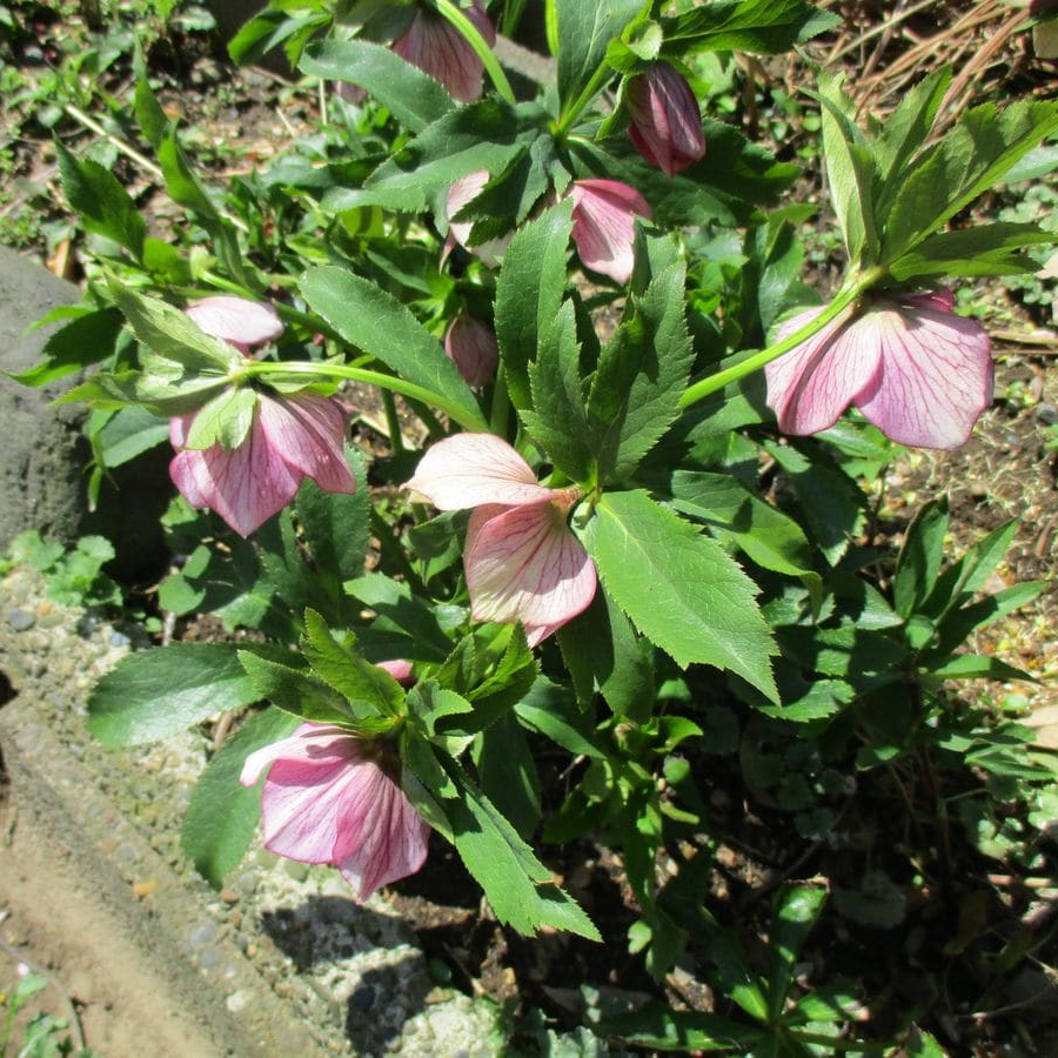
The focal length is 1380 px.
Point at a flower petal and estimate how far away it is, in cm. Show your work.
Pixel: (926, 373)
Opposite edges: (909, 298), (945, 447)
Apparent span = sqrt((945 - 909)**2 + (447 - 298)**2) = 153 px
Physical span ~ 3.9 cm
Distance from the camera = focal length * physical span / apparent span = 1380 * 3.9 / 153 = 35.2 cm
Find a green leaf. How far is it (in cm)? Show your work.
Pixel: (642, 373)
Opposite edges: (614, 474), (678, 256)
Apparent span = sqrt((678 - 614)**2 + (474 - 256)**2) = 227 px
Physical span ~ 6.0 cm
Distance from the camera = focal length * physical span / apparent span = 1380 * 6.0 / 227 = 36.5 cm
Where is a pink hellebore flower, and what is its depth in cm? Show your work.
Pixel: (269, 433)
Opposite edges: (241, 298), (269, 515)
Apparent span = sqrt((269 - 241)**2 + (515 - 298)**2) = 219 px
Physical span ~ 6.2 cm
Distance from the camera = focal length * physical span / apparent span = 1380 * 6.2 / 219 = 39.1 cm
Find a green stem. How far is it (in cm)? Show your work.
Pixel: (363, 376)
Opposite edges: (242, 366), (486, 422)
Apparent span = sqrt((486 - 242)**2 + (422 - 366)**2) = 250 px
Physical span ~ 7.0 cm
Distance from the camera = focal length * physical span / apparent span = 1380 * 7.0 / 250 = 38.6 cm
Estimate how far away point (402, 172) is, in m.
0.418
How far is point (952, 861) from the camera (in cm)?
57.1
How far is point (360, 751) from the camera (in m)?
0.379
